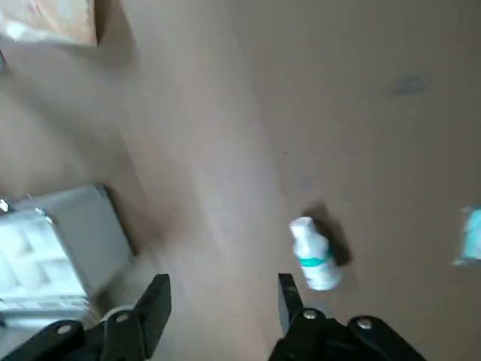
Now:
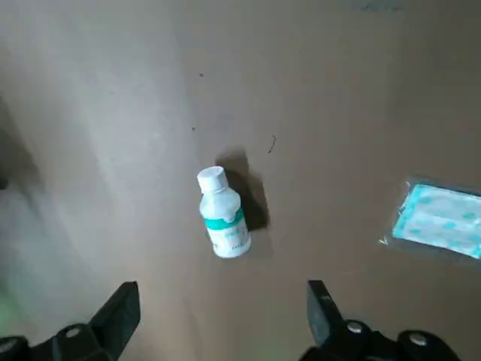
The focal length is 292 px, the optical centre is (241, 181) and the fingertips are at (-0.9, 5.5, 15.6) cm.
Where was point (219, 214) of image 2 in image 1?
[311, 254]
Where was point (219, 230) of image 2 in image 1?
[312, 267]
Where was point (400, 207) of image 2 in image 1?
[463, 232]
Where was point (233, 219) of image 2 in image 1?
[324, 257]
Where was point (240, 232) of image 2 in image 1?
[331, 268]
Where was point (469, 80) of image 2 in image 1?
out of view
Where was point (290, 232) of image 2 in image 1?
[372, 263]
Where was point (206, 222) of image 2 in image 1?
[299, 261]
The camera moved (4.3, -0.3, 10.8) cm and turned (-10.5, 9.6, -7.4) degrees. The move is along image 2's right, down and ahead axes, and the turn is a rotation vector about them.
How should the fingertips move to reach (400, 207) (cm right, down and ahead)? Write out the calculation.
Same point in image 1: (463, 232)
Lens distortion: small, but the point shifts too little to triangulate reliably
Depth ~ 30.2 cm
Right of the camera ~ 16.6 cm
Down from the camera ~ 2.7 cm
Offset = (right, down, depth) - fingertips = (16.6, 2.7, 30.2) - (-0.9, 5.5, 15.6) = (17.5, -2.8, 14.6) cm
If I closed now, would that point be between the fingertips? no
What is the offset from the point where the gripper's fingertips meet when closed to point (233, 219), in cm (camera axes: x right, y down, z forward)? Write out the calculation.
Same point in image 1: (324, 257)
Lens distortion: small
Without the rotation = (324, 257) rotated by (10.5, -9.6, 7.4) degrees = (265, 207)
Parallax in x = 265 - 233 = 32 px
Pixels from centre = 265 - 241 = 24 px
Depth = (focal length * move right - pixels from centre * move ahead) / parallax = (292 * 4.3 - 24 * 10.8) / 32 = (1255.6 - 259.2) / 32 = 996.4 / 32 = 31.1 cm
Right of the camera = (x - centre x) * depth / focal length = (233 - 241) * 31.1 / 292 = -0.9 cm
Down from the camera = (y - centre y) * depth / focal length = (219 - 181) * 31.1 / 292 = 4.0 cm
Offset = (right, down, depth) - fingertips = (-0.9, 4.0, 31.1) - (-0.9, 5.5, 15.6) = (0.0, -1.5, 15.5) cm
If I closed now, would that point be between the fingertips? no
